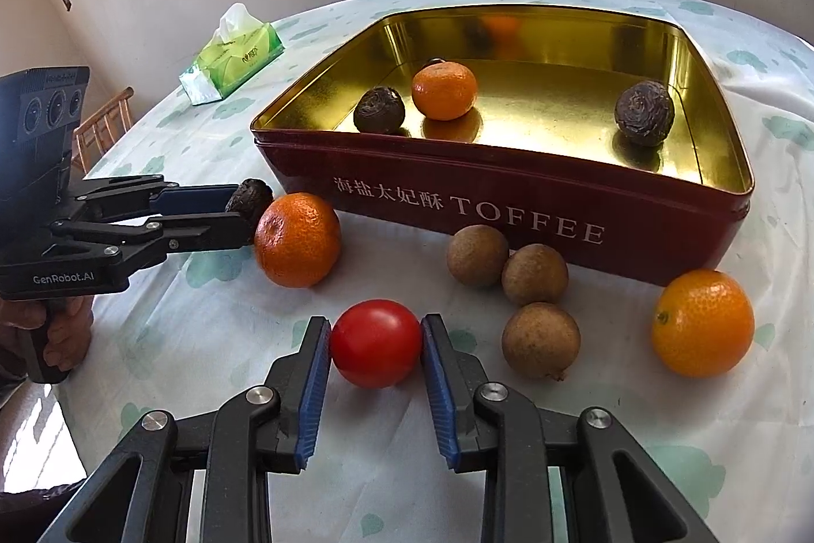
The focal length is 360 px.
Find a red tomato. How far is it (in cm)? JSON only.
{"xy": [377, 334], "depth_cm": 10.6}
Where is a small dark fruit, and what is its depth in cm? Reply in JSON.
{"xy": [643, 113], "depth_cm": 13.5}
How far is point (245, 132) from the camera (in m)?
0.305
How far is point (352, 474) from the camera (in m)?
0.101
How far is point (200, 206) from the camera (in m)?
0.193
